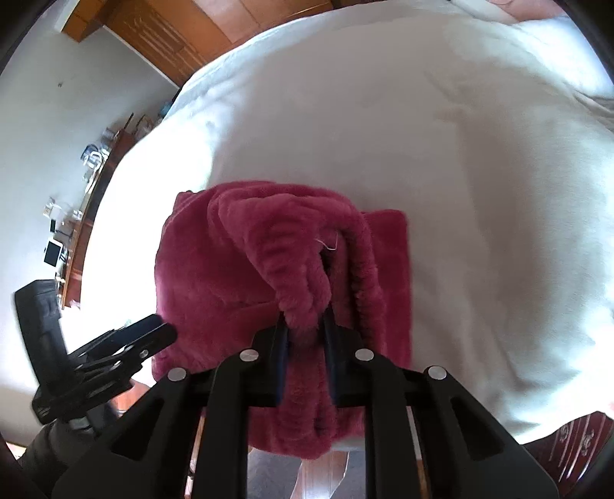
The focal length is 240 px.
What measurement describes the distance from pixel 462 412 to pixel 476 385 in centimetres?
11.8

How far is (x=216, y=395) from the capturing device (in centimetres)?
6.0

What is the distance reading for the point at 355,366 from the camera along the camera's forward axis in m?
0.08

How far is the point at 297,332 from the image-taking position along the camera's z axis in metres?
0.10

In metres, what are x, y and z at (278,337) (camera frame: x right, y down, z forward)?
(-0.011, 0.035, 0.091)

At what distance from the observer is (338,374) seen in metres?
0.07

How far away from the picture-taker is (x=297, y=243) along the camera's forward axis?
0.353 feet

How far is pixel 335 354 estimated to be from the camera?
3.23 inches

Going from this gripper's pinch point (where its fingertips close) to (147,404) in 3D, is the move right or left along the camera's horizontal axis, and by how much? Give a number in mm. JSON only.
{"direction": "left", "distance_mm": 53}

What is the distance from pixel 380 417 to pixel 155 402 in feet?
0.23

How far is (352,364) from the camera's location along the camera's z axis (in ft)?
0.25

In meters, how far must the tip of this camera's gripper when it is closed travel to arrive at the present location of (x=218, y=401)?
0.08

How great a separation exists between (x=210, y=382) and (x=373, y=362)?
0.194 ft

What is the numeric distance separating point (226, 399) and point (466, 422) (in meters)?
0.08

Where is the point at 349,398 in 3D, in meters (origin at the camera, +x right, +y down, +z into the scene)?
(0.015, 0.049, 0.068)

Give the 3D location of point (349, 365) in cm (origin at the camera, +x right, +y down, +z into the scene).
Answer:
(1.6, 4.1, 7.8)

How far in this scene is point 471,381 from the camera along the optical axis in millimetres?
126

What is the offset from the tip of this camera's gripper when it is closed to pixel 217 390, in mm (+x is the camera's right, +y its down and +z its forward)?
(-29, 8, -66)

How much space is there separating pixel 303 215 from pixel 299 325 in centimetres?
5.1

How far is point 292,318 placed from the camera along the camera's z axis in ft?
0.34
